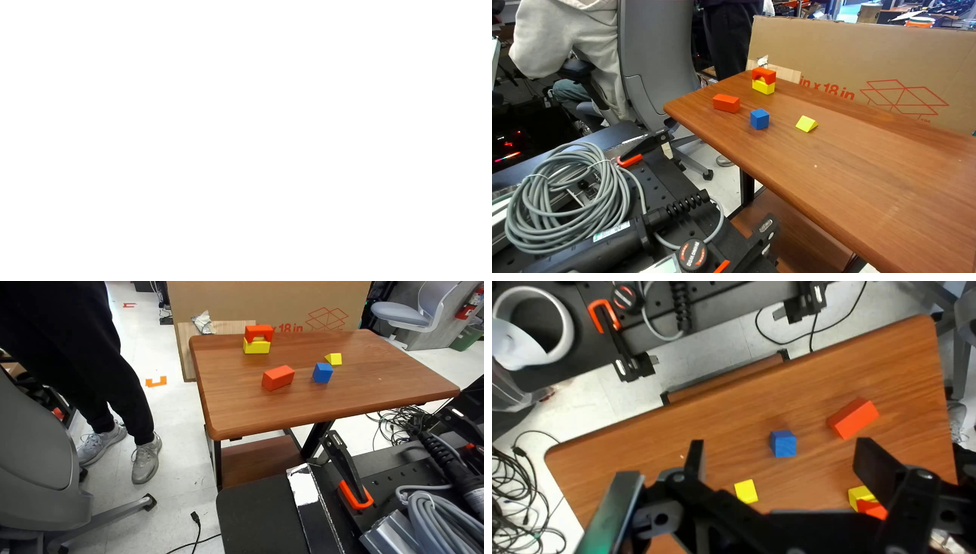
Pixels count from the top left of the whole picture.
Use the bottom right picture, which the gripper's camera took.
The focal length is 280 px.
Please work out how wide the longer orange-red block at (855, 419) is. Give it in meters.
0.041 m
